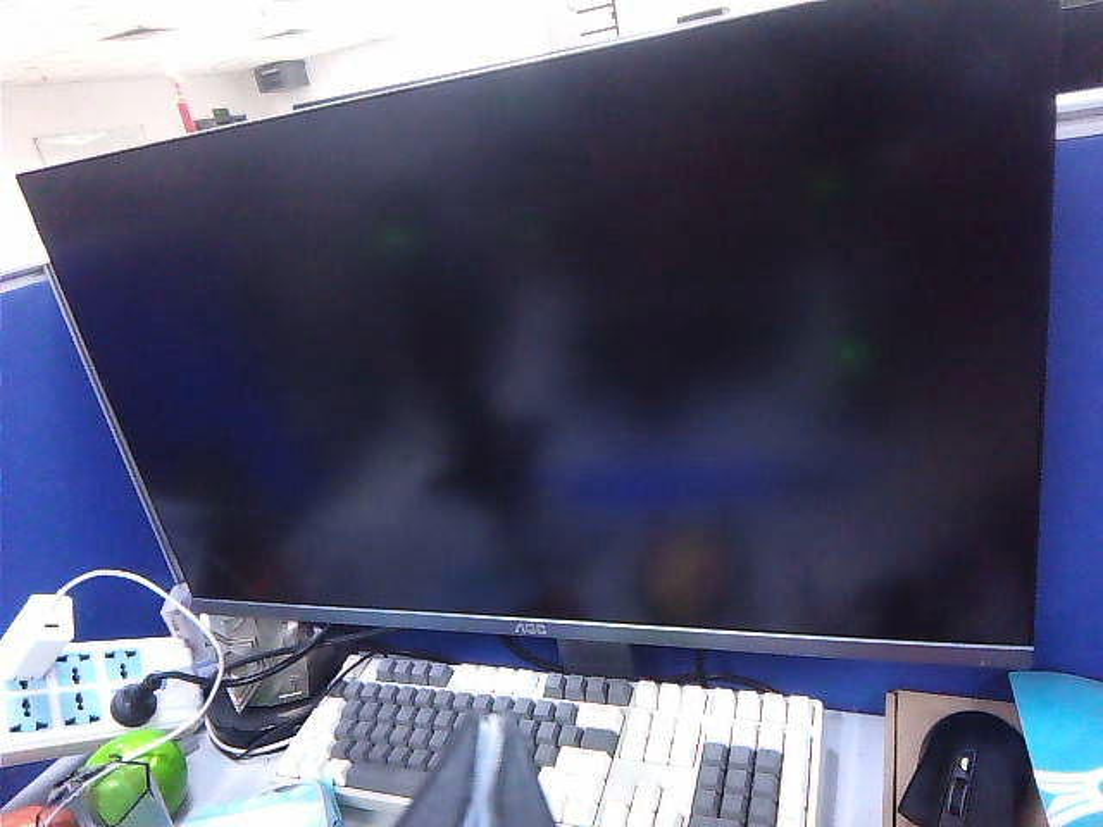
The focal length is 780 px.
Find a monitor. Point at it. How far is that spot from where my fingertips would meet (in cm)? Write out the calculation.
Where the fingertips would meet: at (488, 716), depth ≈ 9.6 cm
Monitor: at (569, 345), depth ≈ 45.0 cm
Forward = object depth - fingertip depth = 45.0 - 9.6 = 35.4 cm
Right of the fingertips ≈ 1.4 cm
Down from the fingertips ≈ -7.5 cm
Straight-line distance = sqrt(forward^2 + right^2 + down^2) = sqrt(35.4^2 + 1.4^2 + (-7.5)^2) = 36.2 cm
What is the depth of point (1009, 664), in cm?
46.7
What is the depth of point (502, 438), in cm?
49.3
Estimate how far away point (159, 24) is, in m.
5.225
